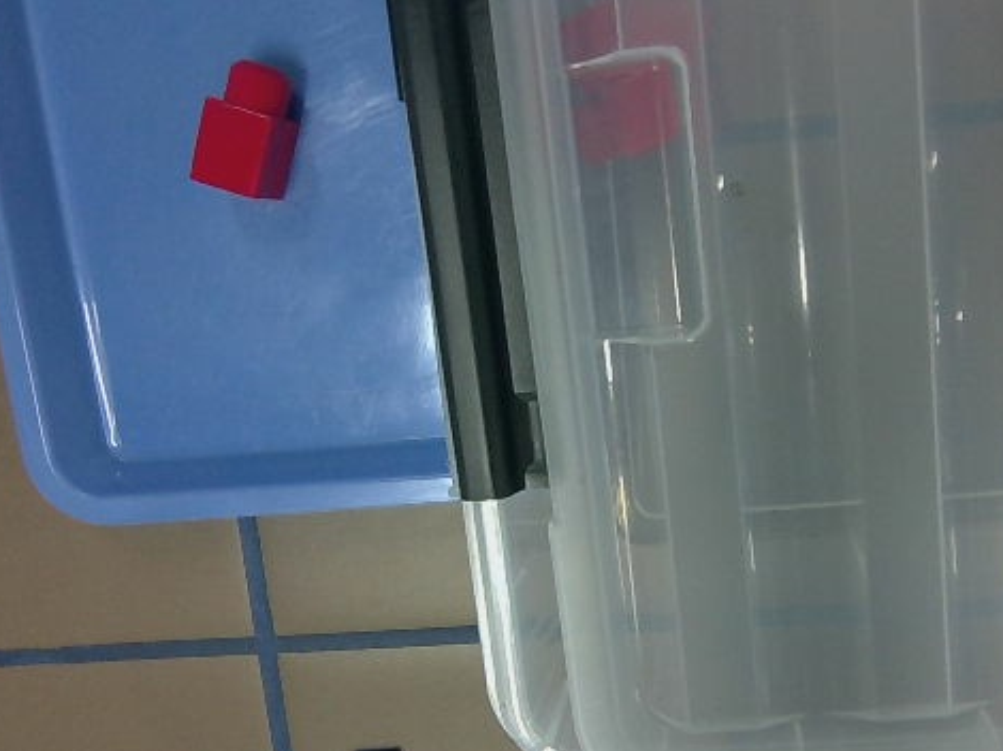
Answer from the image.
How long is the red block at (246,135), measured along its longest visible side in centimetres? Answer: I'd put the red block at (246,135) at 5.9cm.
Depth to the red block at (246,135), please. Give it in centimetres. Answer: Close to 43.1cm.
